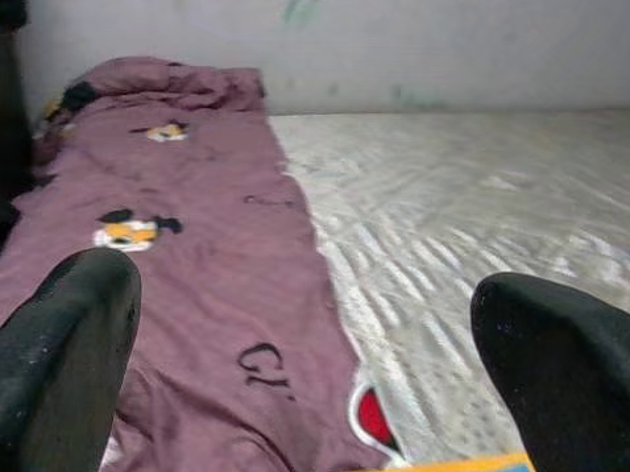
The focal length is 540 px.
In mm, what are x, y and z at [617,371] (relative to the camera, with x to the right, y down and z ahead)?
(37, 17, 67)

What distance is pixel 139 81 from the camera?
1265 mm

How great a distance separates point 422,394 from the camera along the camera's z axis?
20.48 inches

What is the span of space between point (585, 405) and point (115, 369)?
0.071 metres

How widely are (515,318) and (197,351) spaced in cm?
45.7

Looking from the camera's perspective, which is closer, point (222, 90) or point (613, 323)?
point (613, 323)

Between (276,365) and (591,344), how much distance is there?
1.454 feet

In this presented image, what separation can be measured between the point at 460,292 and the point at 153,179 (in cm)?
53.9

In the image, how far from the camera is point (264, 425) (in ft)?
1.239

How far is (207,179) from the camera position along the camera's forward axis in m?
0.922

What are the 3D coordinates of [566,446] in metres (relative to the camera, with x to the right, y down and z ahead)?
(0.035, 0.030, 0.076)

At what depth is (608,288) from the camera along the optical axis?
0.719 meters

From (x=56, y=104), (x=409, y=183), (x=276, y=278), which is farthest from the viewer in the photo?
(x=56, y=104)

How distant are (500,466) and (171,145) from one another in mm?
853

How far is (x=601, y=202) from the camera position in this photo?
99.0 cm

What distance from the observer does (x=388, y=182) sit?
1027 mm

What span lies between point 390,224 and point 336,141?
1.478 feet

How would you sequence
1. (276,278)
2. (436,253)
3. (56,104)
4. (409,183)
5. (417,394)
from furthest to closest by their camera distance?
(56,104)
(409,183)
(436,253)
(276,278)
(417,394)

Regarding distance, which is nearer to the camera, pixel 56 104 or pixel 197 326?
pixel 197 326

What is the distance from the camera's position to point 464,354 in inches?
22.80

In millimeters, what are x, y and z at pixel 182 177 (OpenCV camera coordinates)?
(-233, -103, 924)

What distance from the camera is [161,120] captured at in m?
1.203

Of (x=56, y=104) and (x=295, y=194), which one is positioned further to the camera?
(x=56, y=104)
